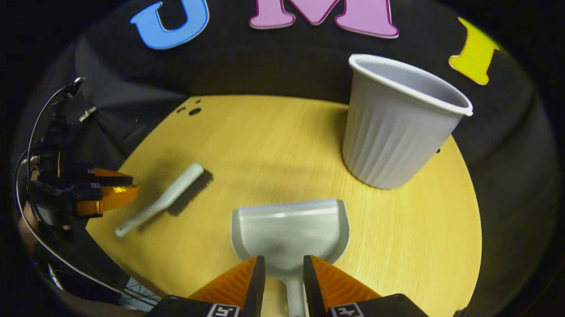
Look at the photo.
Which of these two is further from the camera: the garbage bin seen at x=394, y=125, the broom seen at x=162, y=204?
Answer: I'd go with the broom.
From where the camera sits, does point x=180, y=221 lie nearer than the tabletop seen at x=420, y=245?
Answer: No
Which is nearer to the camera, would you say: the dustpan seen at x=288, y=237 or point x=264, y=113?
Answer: That's the dustpan seen at x=288, y=237.
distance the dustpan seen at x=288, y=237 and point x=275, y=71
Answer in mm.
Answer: Best guess: 523 mm.
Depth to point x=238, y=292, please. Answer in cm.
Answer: I'd estimate 8.0 cm.
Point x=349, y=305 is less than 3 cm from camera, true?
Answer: No
